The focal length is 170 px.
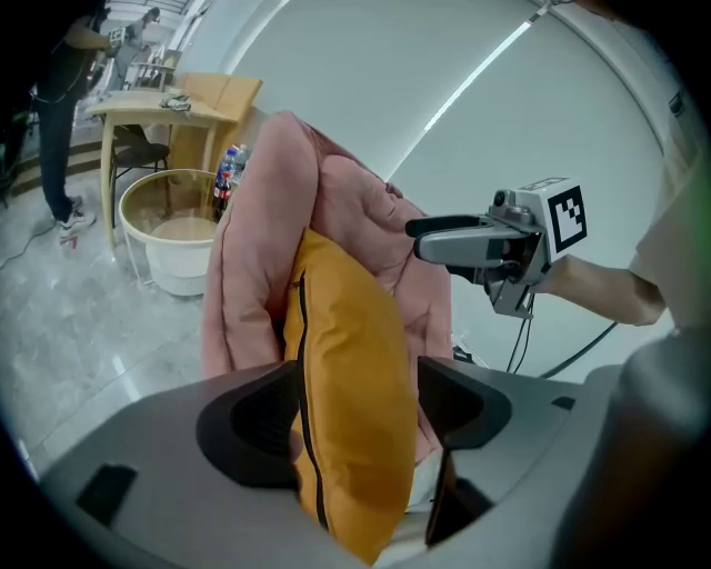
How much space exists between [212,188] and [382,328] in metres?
0.81

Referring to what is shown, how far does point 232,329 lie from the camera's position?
15.6 cm

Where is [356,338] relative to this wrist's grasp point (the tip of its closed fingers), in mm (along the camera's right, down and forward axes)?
(-11, 25, 116)

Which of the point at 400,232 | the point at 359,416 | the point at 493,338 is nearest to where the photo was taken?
the point at 359,416

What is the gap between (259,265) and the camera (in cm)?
18.5

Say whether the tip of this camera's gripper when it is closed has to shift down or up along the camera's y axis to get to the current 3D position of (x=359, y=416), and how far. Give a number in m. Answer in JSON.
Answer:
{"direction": "down", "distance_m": 0.114}

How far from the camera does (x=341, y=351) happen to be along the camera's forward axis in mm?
205

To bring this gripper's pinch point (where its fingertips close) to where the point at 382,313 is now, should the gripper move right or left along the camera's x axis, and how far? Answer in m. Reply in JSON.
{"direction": "right", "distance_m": 0.035}

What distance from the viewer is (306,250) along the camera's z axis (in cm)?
25.7

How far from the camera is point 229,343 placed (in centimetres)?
15.1

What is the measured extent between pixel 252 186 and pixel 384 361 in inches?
12.14

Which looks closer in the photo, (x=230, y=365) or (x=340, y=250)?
(x=230, y=365)

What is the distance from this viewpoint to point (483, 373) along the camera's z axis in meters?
0.05

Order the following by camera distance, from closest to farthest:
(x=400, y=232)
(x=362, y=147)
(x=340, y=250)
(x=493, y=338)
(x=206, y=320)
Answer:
(x=206, y=320), (x=340, y=250), (x=400, y=232), (x=362, y=147), (x=493, y=338)

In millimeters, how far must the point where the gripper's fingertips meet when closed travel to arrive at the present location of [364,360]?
126

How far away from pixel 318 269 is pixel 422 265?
1.312 feet

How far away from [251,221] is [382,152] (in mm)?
774

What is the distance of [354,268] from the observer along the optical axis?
28.0 cm

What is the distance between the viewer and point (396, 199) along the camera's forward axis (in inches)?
15.84

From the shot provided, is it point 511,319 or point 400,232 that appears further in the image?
point 511,319

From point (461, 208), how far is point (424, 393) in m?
0.79

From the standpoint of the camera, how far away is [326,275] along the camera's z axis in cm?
24.0

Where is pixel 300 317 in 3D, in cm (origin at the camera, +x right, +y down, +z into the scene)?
(-7.7, 4.7, 21.4)

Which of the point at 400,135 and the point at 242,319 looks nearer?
the point at 242,319

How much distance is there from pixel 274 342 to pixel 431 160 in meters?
0.84

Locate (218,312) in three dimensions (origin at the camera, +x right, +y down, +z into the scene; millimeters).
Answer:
(-150, 33, 147)

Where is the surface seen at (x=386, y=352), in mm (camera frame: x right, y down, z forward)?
(45, 114, 258)
